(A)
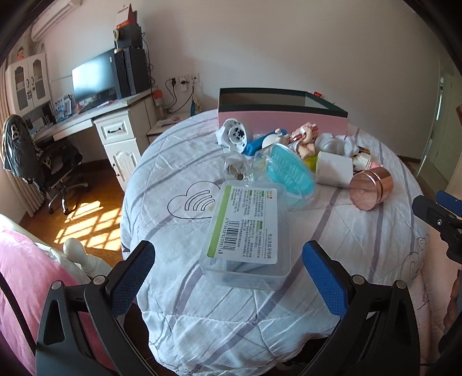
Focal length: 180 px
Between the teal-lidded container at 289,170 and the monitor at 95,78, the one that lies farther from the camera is the monitor.
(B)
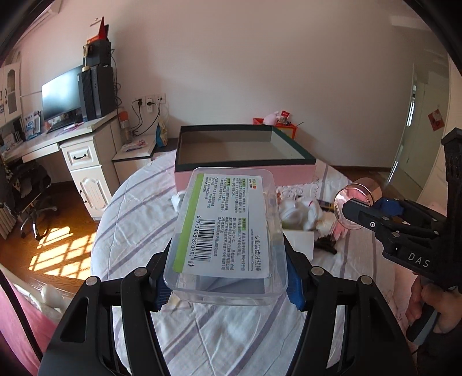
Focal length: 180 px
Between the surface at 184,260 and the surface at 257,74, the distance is 1.494 m.
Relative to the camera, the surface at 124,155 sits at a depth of 1.043 m.
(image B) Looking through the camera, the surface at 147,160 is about 1.070 m away.
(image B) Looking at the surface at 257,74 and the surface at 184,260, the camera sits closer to the surface at 184,260.
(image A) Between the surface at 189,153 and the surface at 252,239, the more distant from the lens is the surface at 189,153.
